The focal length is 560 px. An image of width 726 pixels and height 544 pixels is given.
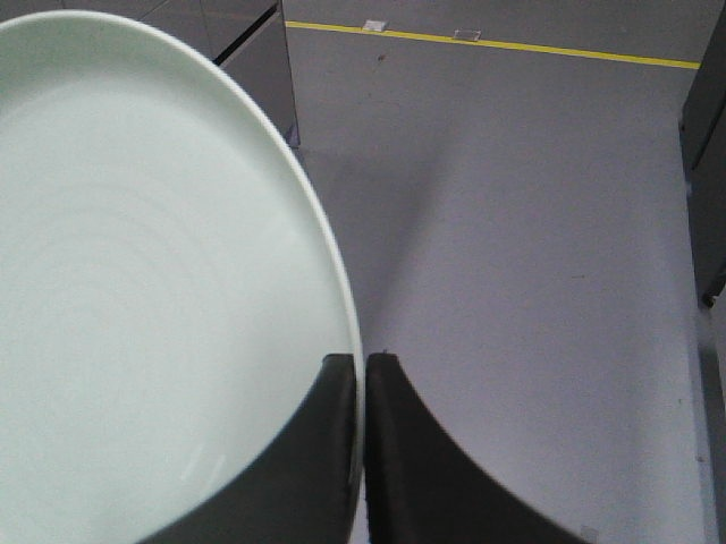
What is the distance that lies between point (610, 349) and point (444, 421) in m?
0.44

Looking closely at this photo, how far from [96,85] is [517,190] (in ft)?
5.62

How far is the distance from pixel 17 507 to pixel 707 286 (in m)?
1.53

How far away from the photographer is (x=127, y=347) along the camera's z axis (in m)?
0.16

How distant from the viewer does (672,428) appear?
1.18 m

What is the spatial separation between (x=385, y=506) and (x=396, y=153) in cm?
190.6

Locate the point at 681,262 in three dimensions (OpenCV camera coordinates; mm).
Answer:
(858, 26, 1516)

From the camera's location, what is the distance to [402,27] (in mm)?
2678

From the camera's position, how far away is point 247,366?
0.15 meters

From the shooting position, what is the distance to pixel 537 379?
1283mm

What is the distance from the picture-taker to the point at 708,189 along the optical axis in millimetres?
1499

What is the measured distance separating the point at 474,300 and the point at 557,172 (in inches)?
24.90

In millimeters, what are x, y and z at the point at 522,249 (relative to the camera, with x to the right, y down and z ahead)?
(454, -8, 1580)

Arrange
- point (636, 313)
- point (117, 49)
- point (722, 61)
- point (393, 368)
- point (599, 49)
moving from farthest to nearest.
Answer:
point (599, 49) → point (722, 61) → point (636, 313) → point (117, 49) → point (393, 368)

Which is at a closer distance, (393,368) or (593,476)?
(393,368)

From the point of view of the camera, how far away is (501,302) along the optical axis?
1.45 metres

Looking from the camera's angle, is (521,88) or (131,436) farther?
(521,88)

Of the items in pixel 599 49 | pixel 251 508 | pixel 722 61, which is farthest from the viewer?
pixel 599 49

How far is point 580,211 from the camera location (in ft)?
5.53

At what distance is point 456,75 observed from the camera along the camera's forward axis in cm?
231.5

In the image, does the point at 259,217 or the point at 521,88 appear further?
the point at 521,88

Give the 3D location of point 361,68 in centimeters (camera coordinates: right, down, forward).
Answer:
(0.4, -78.4, 239.3)

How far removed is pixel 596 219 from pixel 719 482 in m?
0.78
